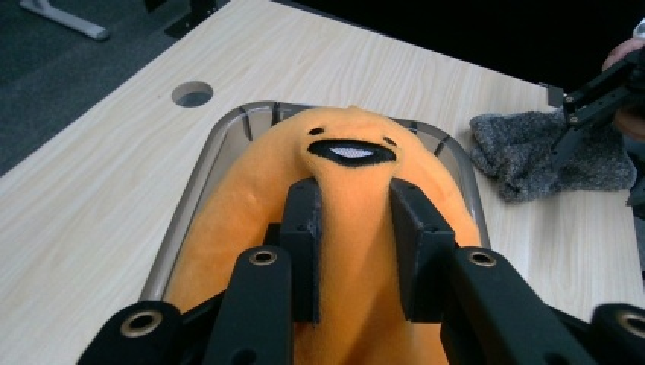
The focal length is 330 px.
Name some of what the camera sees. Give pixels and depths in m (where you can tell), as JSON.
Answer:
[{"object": "orange plush toy", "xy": [346, 199], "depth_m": 0.094}, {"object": "grey fuzzy cloth", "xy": [542, 152]}]

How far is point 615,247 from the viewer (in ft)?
1.080

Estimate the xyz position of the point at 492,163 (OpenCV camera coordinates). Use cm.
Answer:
(18.2, -2.1, 35.3)

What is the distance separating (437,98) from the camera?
438mm

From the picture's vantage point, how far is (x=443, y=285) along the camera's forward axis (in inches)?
3.06

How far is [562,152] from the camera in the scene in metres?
0.295

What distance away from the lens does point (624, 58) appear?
0.288 metres

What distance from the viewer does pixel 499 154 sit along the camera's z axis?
1.117 feet

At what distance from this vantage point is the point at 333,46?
1.596ft

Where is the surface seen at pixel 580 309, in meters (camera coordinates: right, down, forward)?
(0.228, 0.112, 0.290)

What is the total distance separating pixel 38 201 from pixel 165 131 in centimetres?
13.2

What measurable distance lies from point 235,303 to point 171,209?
0.287 m

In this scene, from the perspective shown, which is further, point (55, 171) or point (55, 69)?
point (55, 69)

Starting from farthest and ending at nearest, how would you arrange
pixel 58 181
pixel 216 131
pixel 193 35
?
pixel 193 35
pixel 58 181
pixel 216 131

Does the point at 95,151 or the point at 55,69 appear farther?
the point at 55,69

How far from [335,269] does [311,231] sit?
2.0cm

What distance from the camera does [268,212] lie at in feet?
0.367

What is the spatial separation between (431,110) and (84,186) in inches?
15.68
